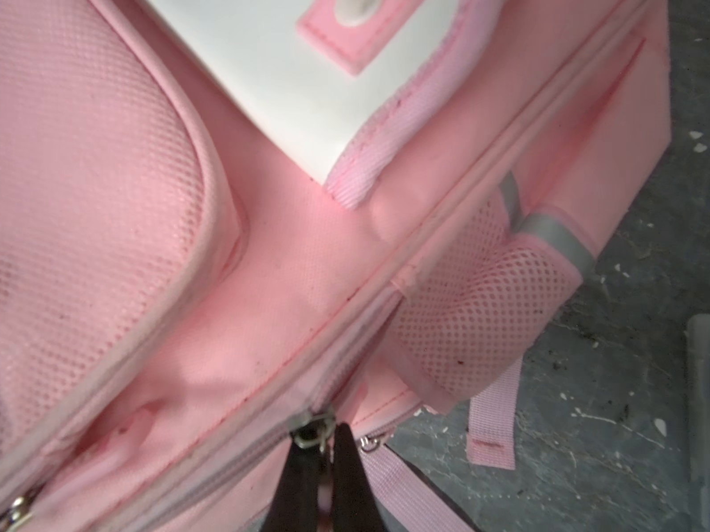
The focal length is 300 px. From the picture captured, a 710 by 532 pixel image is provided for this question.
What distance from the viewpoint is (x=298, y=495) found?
0.207ft

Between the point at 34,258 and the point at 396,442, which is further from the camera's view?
the point at 396,442

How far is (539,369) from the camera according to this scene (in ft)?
0.61

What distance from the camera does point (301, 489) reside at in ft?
0.21

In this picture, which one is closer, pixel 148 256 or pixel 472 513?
pixel 148 256

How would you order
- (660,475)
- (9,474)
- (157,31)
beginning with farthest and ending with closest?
(660,475)
(157,31)
(9,474)

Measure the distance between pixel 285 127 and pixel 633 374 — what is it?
0.740 ft

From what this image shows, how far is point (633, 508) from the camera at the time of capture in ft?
0.61

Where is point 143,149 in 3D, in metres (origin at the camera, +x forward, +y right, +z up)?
(0.066, -0.050, 0.026)

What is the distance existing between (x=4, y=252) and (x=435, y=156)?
10.3 cm

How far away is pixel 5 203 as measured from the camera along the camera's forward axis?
0.06 meters

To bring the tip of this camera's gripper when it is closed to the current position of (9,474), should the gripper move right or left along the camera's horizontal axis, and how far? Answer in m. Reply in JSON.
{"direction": "left", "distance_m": 0.059}

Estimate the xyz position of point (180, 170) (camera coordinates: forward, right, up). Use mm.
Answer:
(65, -40, 20)

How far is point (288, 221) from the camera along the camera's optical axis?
0.245 ft

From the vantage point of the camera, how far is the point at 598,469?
186 mm

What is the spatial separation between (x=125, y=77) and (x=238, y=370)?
0.07 m

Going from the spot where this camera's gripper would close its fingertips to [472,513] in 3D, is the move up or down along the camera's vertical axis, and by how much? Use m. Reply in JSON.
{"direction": "down", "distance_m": 0.089}

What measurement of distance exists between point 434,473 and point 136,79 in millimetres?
225

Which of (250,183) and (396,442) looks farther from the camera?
(396,442)

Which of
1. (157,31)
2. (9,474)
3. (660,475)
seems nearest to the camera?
(9,474)

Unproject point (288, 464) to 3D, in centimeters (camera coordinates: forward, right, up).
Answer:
(7.2, -1.7, -4.6)

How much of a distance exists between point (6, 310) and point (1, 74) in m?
0.06

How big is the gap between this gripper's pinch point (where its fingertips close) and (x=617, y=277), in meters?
0.19

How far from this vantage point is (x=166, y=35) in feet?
0.24

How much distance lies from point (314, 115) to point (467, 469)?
20.5 cm

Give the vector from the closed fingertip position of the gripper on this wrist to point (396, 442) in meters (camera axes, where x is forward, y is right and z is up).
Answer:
(0.096, 0.035, -0.053)

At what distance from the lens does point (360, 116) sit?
0.226 feet
